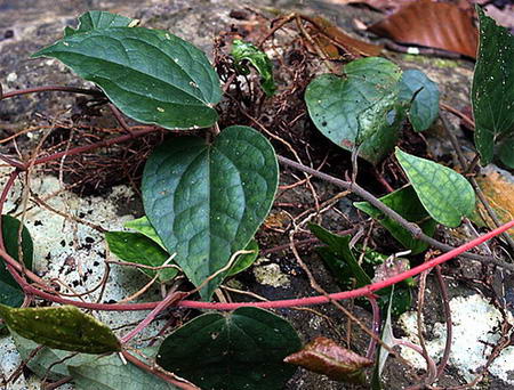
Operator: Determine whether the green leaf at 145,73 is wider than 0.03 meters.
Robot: yes
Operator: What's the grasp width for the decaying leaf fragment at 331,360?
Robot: 0.016 meters
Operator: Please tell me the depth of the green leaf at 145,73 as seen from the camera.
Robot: 0.496 meters
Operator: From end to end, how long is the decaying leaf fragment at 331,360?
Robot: 0.038 meters
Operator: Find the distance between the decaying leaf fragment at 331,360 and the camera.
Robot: 0.416 meters
